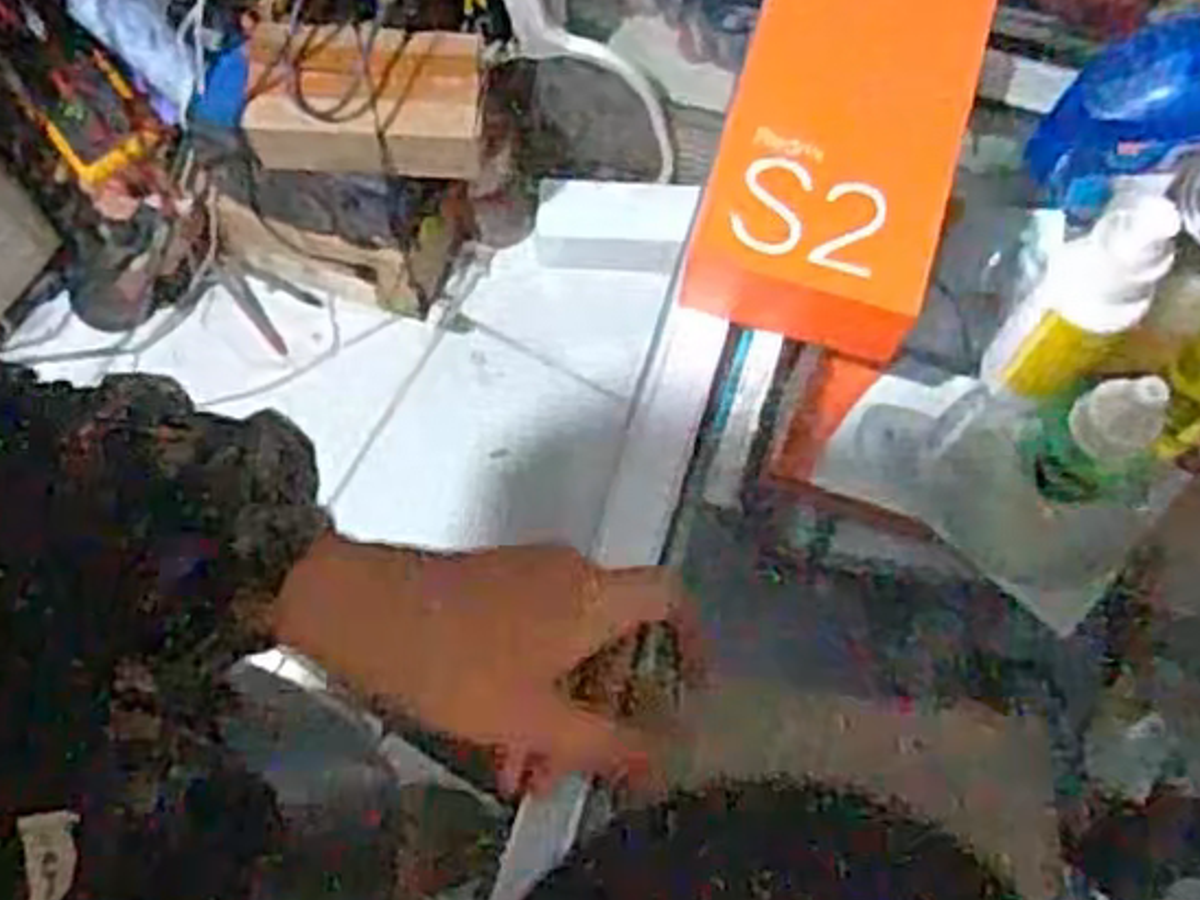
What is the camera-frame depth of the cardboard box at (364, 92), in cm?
125.9
